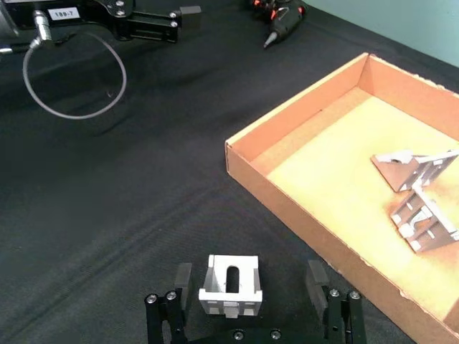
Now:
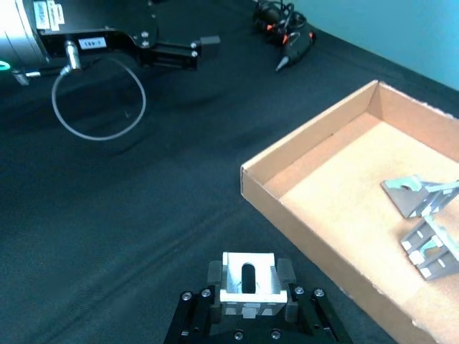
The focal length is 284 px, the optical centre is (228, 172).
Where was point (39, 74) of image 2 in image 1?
[10, 50]
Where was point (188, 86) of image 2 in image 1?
[172, 64]
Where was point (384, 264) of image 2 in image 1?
[373, 238]
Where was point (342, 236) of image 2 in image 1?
[331, 211]
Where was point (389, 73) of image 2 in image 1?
[381, 48]
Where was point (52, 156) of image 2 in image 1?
[30, 138]
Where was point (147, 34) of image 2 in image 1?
[122, 3]
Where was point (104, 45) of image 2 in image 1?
[77, 16]
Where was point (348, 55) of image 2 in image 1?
[339, 30]
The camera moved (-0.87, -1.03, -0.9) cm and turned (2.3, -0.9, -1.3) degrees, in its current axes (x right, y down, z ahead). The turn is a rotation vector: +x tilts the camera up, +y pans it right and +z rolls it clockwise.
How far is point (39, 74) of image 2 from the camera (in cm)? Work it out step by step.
Same point in image 1: (10, 50)
Lens distortion: small
With the camera's turn undone = (10, 50) rotated by (-2.3, 0.9, 1.3) degrees = (23, 60)
Disparity in x = 23 - 39 = -16 px
Pixels from centre = 23 - 228 = -205 px
Depth = (focal length × move right - pixels from centre × move ahead) / disparity = (284 × (-0.87) - (-205) × (-0.9)) / (-16) = (-247.08 - 184.5) / (-16) = -431.58 / (-16) = 27.0 cm
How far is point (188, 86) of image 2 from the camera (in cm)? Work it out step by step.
Same point in image 1: (172, 64)
Lens distortion: small
With the camera's turn undone = (172, 64) rotated by (-2.3, 0.9, 1.3) degrees = (180, 76)
Disparity in y = 76 - 86 = -10 px
Pixels from centre = 76 - 172 = -96 px
Depth = (focal length × move down - pixels from centre × move ahead) / disparity = (284 × (-1.03) - (-96) × (-0.9)) / (-10) = (-292.52 - 86.4) / (-10) = -378.92 / (-10) = 37.9 cm
